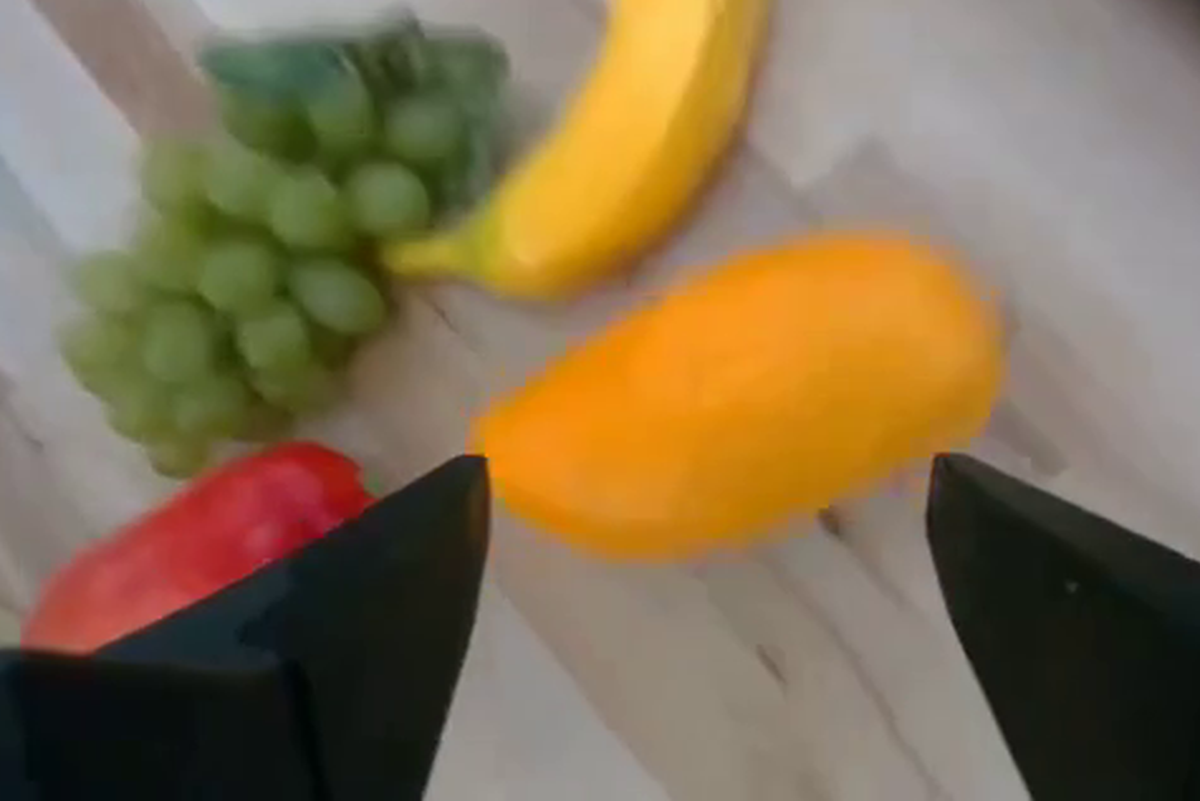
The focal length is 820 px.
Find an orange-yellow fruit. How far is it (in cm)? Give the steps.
Position in the image: (804, 372)
Endpoints: (511, 509), (978, 289)
Size in the image = √((978 − 511)² + (509 − 289)²) = 516 px
Actual size ≈ 10.5 cm
Depth = focal length × actual size ÷ size in the image = 820 × 10.5 ÷ 516 = 16.7 cm
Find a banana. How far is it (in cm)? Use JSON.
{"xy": [589, 198], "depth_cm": 19.7}
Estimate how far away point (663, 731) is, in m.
0.215
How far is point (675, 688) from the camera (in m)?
0.214
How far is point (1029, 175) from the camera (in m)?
0.196
